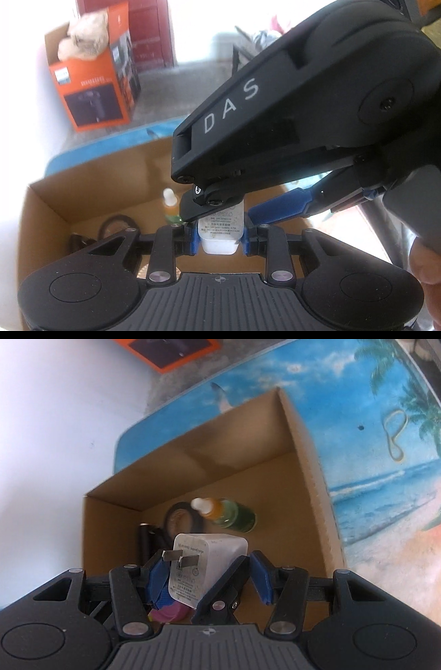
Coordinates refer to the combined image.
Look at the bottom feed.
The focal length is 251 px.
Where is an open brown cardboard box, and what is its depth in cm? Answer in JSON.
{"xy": [306, 454], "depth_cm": 17.8}
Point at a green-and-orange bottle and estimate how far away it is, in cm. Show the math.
Location: (228, 517)
Endpoints: (220, 527), (226, 499)
Apparent size = √((226 - 220)² + (527 - 499)²) = 29 px
Physical size ≈ 3.2 cm
Distance from the camera = focal length · physical size / apparent size = 251 · 3.2 / 29 = 27.7 cm
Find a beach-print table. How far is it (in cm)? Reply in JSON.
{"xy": [380, 427], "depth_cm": 24.0}
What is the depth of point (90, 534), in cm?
33.9
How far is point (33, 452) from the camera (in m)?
0.794
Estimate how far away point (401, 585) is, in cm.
19.0
